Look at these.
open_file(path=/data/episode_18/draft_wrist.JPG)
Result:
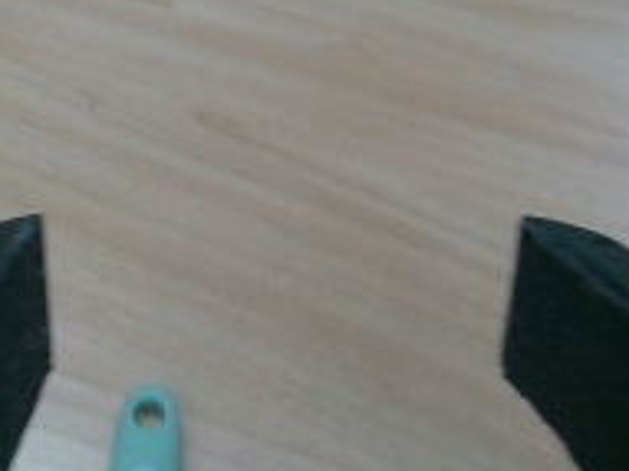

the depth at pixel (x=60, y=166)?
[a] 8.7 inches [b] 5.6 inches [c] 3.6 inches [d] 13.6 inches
a

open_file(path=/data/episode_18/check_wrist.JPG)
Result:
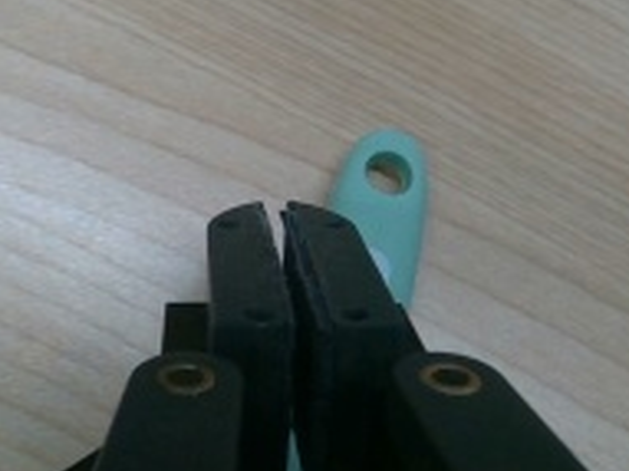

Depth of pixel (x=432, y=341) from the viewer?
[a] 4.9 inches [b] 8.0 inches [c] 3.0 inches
a

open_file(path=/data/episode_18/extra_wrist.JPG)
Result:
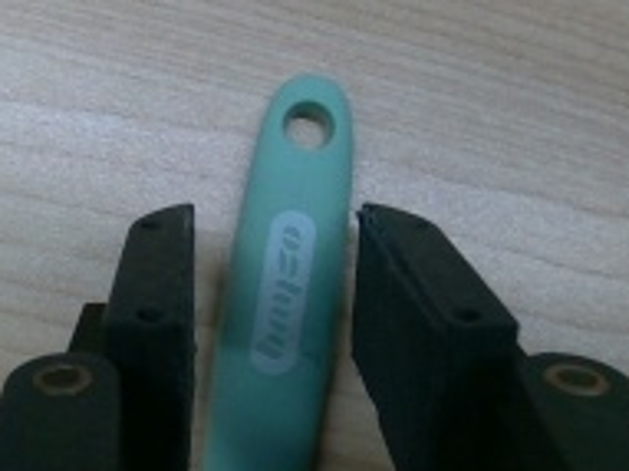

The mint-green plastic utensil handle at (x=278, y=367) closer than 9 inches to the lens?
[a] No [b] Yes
b

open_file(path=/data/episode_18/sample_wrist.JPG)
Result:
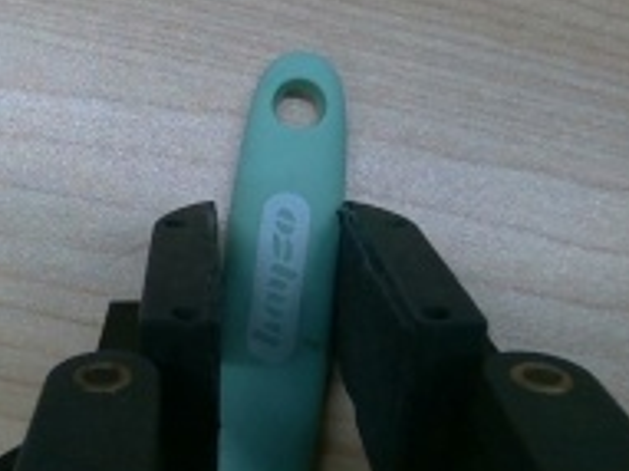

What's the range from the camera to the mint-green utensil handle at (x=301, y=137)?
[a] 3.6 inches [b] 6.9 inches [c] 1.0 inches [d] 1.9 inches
a

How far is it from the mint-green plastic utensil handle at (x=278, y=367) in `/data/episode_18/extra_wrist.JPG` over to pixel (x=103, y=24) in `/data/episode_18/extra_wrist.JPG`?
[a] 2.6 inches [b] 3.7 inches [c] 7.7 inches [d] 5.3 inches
a

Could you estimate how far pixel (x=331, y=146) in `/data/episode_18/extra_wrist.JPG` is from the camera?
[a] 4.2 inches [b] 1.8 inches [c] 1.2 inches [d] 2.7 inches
a

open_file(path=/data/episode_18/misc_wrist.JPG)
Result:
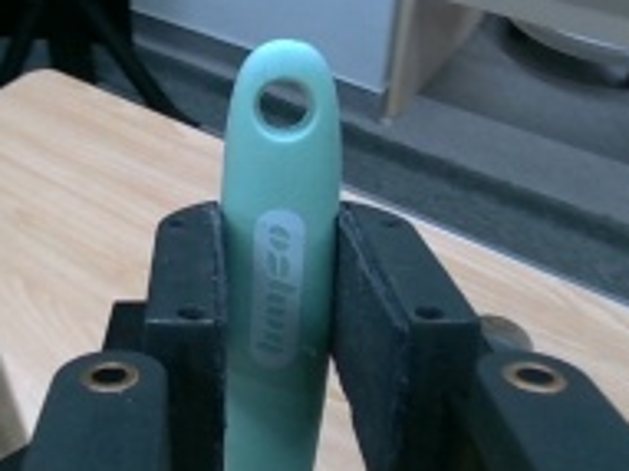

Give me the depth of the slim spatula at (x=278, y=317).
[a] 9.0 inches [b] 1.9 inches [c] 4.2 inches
c

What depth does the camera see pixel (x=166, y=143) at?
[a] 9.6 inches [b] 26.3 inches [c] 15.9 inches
b

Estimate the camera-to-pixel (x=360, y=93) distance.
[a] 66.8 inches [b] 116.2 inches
a

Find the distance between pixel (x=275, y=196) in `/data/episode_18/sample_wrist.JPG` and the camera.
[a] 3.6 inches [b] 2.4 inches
a

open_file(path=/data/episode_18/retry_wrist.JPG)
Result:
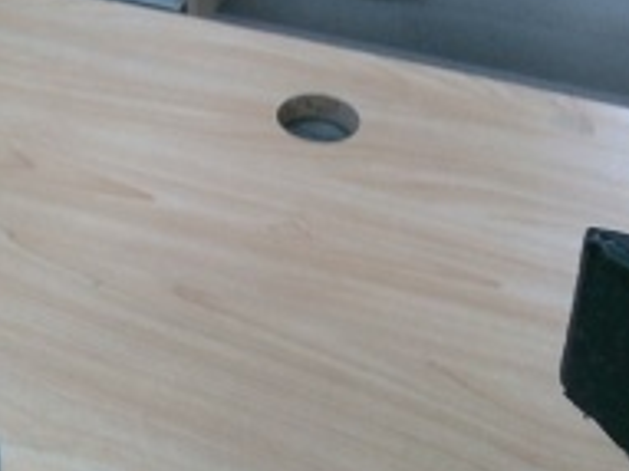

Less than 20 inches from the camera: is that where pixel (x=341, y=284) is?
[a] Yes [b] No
a

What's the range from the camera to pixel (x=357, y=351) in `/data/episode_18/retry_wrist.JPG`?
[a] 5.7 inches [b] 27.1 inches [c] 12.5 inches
c

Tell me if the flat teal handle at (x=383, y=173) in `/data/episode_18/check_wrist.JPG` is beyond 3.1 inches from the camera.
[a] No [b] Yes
b

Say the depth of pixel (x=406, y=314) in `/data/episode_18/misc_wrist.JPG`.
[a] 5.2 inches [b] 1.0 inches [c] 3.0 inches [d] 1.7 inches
c

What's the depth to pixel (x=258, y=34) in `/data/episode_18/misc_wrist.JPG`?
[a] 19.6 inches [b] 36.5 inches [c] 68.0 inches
c

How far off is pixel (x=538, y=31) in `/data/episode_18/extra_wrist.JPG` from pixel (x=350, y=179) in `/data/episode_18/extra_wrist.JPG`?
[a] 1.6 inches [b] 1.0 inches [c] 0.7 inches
a

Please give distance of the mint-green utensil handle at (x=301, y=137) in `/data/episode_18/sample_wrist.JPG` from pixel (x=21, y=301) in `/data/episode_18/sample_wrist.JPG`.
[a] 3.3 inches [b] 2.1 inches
b

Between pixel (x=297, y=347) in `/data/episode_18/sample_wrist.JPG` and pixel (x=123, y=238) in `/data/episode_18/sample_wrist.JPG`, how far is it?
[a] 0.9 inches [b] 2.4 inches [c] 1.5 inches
c

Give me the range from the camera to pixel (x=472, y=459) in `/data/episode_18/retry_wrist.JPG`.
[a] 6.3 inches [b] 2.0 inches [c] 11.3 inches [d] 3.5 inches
c

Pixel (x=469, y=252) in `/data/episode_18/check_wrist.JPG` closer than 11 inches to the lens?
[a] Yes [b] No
a

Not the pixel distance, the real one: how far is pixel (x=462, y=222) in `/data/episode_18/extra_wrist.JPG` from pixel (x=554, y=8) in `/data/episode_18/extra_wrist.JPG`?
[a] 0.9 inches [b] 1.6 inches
b

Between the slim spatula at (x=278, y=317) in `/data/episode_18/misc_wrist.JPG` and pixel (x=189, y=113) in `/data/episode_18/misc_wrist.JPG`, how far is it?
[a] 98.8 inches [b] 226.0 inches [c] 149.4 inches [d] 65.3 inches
d

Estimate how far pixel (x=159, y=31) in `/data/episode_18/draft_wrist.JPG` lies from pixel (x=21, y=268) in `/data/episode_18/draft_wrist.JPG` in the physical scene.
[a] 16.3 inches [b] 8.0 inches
b

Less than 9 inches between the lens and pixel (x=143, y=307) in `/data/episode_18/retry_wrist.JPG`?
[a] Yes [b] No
b

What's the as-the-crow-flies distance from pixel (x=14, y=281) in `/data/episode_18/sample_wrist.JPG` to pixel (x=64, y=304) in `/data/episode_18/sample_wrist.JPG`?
0.4 inches.

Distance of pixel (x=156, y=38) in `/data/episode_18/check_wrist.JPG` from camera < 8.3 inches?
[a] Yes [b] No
a

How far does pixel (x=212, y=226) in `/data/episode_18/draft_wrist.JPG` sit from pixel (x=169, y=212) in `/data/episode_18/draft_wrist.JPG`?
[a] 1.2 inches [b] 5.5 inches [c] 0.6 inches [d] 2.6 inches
c

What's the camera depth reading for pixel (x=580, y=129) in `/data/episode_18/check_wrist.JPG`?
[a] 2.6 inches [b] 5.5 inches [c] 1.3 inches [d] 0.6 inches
b

